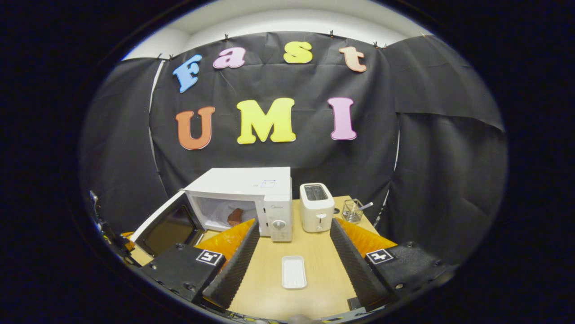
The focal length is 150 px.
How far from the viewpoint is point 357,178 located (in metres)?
0.918

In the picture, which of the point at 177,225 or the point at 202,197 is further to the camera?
the point at 202,197

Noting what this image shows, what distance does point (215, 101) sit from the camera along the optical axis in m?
0.720

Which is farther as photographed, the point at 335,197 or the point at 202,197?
the point at 335,197

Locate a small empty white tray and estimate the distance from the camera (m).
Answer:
(294,271), 0.347 m

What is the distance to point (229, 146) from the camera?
0.831 metres

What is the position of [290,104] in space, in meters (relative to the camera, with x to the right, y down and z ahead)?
(0.006, -0.423, 0.811)

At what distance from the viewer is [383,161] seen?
86.9 centimetres

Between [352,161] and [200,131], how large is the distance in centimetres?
101.9

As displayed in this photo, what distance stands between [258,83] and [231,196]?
0.769 meters

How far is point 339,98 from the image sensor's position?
77.3 cm

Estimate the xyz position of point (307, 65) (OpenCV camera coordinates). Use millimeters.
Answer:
(118, -739, 722)

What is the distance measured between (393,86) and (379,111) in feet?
0.939

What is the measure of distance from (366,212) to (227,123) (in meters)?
1.300

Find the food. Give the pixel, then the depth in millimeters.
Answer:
(234, 216), 581 millimeters

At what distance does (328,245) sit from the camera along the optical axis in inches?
18.41

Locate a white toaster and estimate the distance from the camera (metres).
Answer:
(316, 207), 0.521 metres

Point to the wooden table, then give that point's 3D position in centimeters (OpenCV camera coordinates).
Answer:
(310, 256), at (7.6, 37.3, 41.8)

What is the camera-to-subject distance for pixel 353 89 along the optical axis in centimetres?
74.4

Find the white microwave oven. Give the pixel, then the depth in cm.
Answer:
(251,189), 47.9 cm

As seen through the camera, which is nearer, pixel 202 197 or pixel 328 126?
pixel 202 197

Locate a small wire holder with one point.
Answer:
(351, 210)

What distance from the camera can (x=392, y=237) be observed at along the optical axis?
819mm
